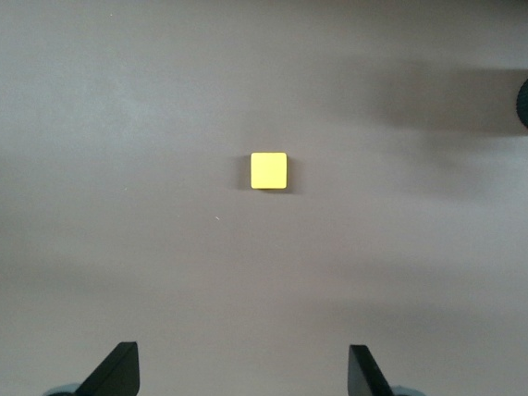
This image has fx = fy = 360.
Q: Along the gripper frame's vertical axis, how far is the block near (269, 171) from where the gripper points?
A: 92 mm up.
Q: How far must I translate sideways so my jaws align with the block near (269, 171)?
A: 13 mm to the right.
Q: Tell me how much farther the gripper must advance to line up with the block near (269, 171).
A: 355 mm.
